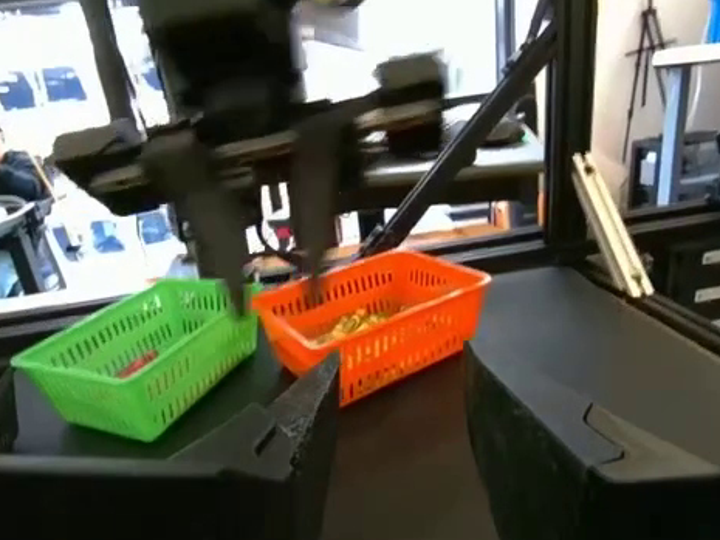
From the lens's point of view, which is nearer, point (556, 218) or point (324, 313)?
point (324, 313)

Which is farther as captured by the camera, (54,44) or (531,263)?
(54,44)

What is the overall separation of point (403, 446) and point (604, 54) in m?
3.343

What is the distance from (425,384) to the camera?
350mm

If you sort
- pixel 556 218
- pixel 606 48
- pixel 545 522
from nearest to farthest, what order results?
pixel 545 522 → pixel 556 218 → pixel 606 48

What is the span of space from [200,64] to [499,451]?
0.186 meters

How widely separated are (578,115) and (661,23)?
324.8cm

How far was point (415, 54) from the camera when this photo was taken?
214 mm

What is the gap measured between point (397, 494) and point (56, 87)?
10.508 feet

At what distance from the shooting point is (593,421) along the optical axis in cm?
6.8

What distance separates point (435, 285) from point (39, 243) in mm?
2030

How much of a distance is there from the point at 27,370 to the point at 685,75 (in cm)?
268.4

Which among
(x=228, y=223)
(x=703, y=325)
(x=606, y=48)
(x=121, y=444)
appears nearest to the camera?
(x=228, y=223)

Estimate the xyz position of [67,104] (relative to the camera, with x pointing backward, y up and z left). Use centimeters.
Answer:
(-275.9, 93.2, 165.0)

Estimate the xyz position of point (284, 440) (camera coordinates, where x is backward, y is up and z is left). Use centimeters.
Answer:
(-6.8, -2.3, 1.0)

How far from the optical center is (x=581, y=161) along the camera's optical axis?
49.4cm

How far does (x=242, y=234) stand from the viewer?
0.215 meters

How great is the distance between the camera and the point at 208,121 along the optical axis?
0.216 m

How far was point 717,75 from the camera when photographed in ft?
8.488

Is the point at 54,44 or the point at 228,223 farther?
the point at 54,44

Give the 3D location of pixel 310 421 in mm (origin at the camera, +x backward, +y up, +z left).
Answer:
(-74, -23, 7)

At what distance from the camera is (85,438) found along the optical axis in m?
0.330

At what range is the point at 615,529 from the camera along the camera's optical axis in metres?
0.052
